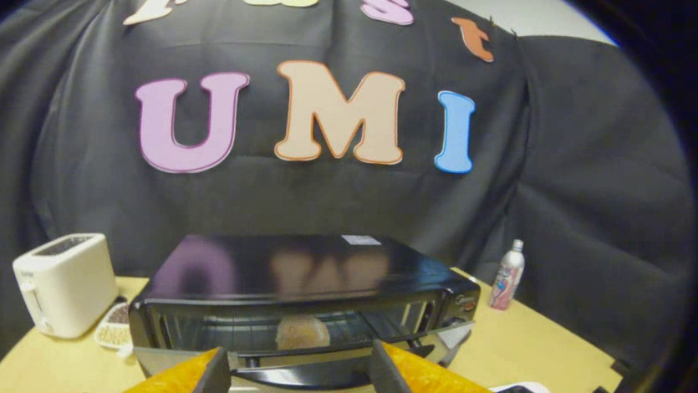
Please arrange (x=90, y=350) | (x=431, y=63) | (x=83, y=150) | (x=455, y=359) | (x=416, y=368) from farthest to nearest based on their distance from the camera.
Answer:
(x=431, y=63)
(x=83, y=150)
(x=455, y=359)
(x=90, y=350)
(x=416, y=368)

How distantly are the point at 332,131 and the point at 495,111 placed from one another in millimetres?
648

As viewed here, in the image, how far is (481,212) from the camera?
0.895 metres

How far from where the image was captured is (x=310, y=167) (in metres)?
0.671

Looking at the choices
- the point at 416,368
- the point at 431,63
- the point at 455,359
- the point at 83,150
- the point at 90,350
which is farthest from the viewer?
the point at 431,63

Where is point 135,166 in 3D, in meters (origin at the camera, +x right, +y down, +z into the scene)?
(-0.512, -0.114, 0.527)

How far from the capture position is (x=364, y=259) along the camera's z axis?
0.941ft

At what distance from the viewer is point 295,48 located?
2.065 ft

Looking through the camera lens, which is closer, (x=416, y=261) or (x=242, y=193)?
(x=416, y=261)

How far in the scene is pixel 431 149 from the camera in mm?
791

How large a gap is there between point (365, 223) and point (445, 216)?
280 millimetres

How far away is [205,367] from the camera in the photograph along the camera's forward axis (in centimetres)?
8.9

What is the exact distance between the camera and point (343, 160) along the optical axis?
2.290 ft

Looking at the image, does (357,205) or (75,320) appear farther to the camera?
(357,205)

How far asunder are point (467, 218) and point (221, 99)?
82.5 cm

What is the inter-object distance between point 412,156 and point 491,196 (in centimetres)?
37.8

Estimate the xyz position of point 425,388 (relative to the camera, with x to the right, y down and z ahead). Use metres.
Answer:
(0.036, 0.085, 0.082)

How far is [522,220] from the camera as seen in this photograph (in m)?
0.943

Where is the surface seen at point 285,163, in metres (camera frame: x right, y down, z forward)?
(-0.150, -0.095, 0.649)

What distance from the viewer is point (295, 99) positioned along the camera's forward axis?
2.102 ft

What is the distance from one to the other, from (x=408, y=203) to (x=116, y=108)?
86.5 centimetres

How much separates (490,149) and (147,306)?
1.015 metres

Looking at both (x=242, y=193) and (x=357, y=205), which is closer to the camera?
(x=242, y=193)
